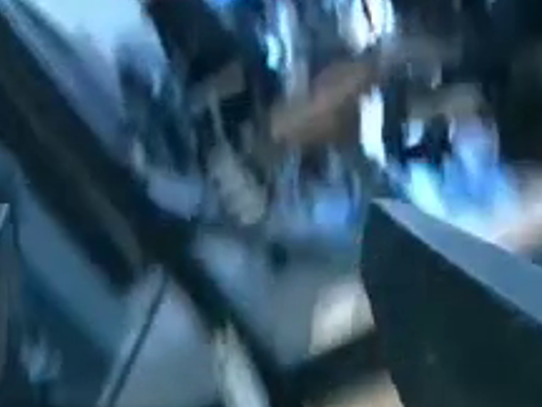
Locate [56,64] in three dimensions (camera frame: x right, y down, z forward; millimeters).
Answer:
(-188, -122, 693)

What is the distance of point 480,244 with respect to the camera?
100 millimetres

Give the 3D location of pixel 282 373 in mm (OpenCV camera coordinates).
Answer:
(6, 153, 782)

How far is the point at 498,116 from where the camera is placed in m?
0.386

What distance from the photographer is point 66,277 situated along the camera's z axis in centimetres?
371.5

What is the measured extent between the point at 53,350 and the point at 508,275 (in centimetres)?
356.2

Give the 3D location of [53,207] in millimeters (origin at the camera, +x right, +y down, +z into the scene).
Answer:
(-1049, 22, 3865)

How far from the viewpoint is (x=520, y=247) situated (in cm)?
77.8

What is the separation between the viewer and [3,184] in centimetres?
364.8

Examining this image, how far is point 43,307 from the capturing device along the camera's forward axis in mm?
3520

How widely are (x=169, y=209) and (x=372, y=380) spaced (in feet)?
0.779

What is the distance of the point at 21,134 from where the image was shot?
390.8 centimetres

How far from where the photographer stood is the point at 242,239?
2.440 feet

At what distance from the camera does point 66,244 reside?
3810 mm
